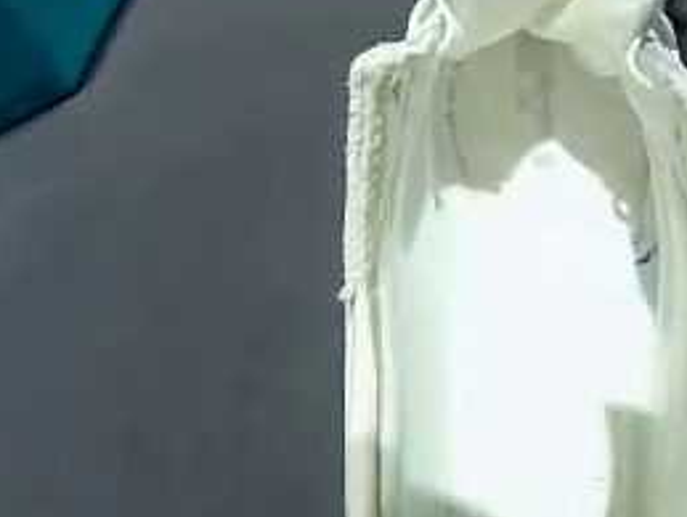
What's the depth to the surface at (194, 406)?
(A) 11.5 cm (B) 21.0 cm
B
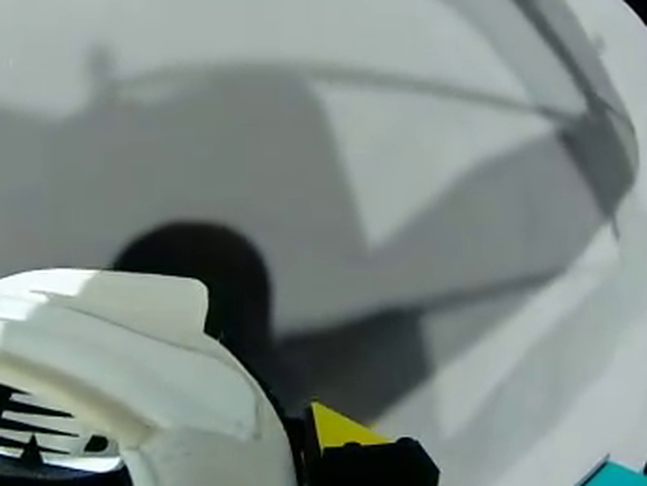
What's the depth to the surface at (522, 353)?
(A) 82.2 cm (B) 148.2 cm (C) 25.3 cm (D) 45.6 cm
C
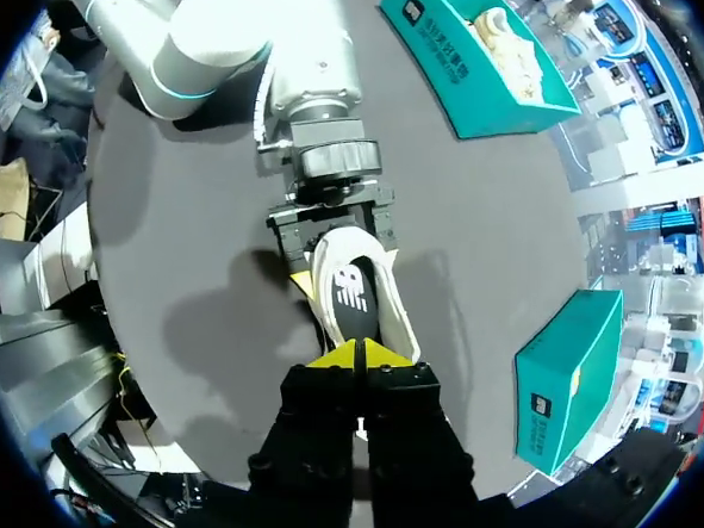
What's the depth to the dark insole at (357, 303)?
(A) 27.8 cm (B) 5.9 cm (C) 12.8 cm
A
